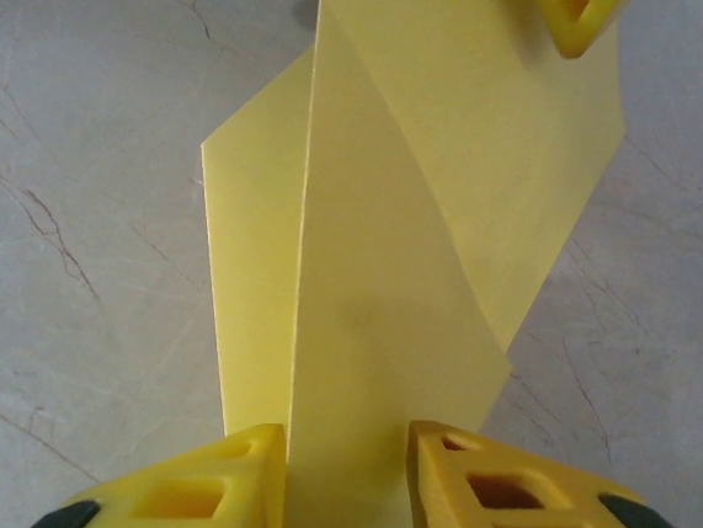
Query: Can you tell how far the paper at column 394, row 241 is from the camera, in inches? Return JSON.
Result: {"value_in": 3.6}
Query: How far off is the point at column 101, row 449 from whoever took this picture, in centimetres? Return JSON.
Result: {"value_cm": 10.0}
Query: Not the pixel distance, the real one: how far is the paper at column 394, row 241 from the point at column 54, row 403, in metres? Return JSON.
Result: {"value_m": 0.080}
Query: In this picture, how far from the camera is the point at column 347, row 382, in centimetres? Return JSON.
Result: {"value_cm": 8.8}
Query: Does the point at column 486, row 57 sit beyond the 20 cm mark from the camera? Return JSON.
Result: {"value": false}
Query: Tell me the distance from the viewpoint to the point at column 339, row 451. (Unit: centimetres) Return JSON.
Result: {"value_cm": 8.8}
